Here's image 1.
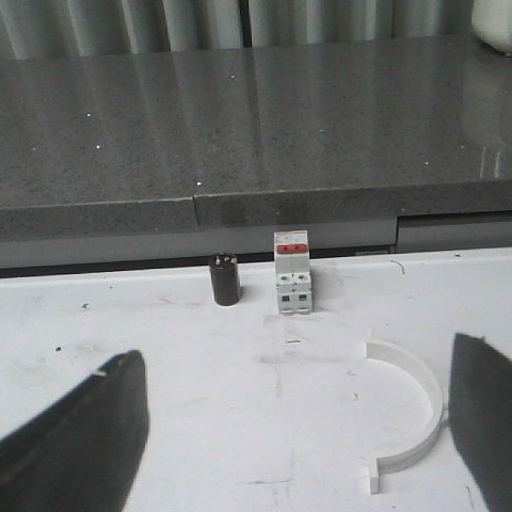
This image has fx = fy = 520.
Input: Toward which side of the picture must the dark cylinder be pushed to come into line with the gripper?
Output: right
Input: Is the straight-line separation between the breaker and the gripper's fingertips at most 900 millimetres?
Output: yes
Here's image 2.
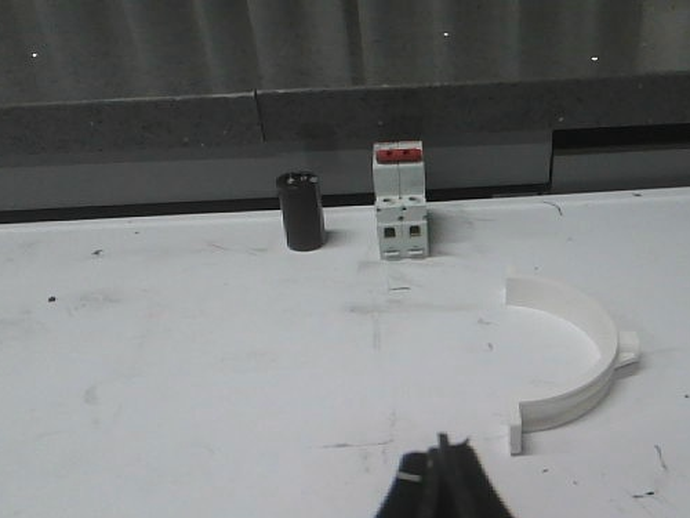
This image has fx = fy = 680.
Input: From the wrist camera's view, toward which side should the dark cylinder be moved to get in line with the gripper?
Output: right
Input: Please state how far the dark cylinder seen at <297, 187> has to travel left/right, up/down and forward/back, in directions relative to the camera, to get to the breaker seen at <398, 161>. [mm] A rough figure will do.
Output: right 71, up 15, back 11
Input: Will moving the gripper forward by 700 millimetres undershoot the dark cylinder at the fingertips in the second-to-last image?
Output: no
